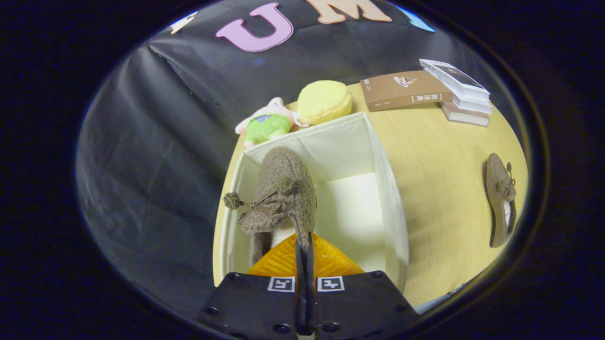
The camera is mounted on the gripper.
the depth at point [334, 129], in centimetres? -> About 19.2 cm.
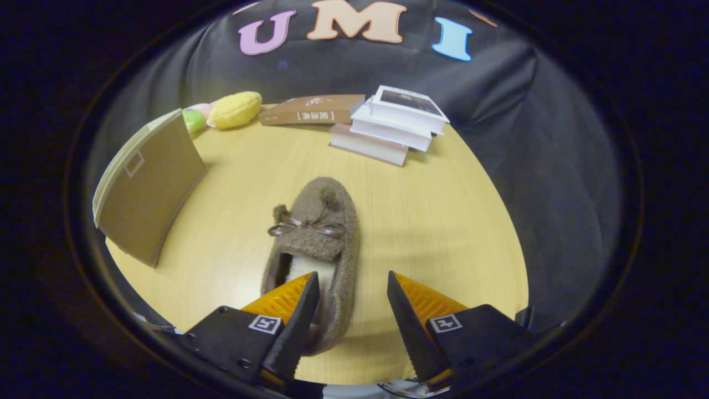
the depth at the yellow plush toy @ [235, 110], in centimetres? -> About 33.2 cm.
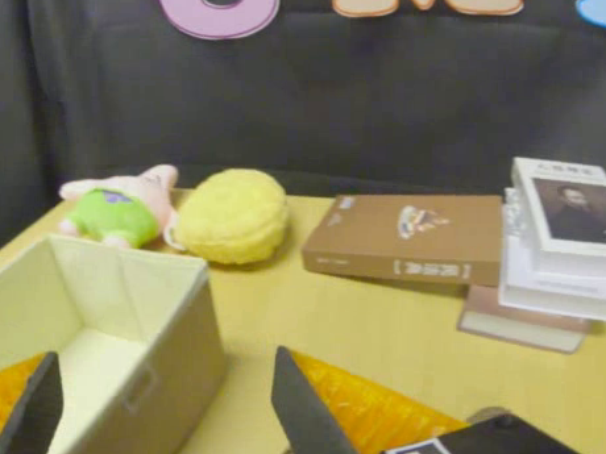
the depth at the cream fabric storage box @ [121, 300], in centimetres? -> About 41.2 cm.
